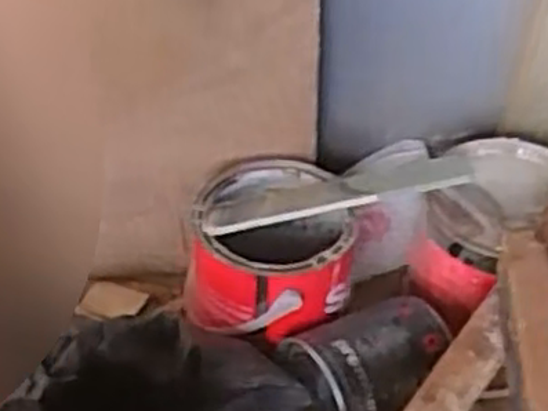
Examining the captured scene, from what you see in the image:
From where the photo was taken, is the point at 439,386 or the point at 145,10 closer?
the point at 439,386

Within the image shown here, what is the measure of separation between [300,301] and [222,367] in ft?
0.291

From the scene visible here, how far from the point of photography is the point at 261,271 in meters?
0.812

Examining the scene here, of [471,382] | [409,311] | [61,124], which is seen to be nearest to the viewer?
[471,382]

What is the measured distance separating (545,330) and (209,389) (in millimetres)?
306

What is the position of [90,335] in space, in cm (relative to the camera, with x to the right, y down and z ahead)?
(-15.4, 10.9, 78.0)

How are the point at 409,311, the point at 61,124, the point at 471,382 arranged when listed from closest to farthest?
the point at 471,382
the point at 409,311
the point at 61,124

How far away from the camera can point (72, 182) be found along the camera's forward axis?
3.205ft

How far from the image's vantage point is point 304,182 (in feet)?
2.962

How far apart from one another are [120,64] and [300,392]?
1.174ft

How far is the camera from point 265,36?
877mm

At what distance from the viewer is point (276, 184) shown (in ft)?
2.989

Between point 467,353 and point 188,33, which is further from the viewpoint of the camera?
point 188,33

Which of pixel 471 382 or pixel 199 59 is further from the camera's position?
pixel 199 59

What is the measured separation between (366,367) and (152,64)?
1.152 feet

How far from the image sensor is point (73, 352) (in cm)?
77.9

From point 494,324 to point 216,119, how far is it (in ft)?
1.155

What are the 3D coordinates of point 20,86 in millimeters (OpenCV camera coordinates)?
(-251, -118, 938)

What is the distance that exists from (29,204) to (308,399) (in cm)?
37.4

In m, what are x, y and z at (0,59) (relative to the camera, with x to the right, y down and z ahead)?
(-0.266, -0.141, 0.924)

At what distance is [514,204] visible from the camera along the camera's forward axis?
0.921 m

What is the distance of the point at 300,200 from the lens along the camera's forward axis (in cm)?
86.1

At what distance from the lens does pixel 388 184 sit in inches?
33.12
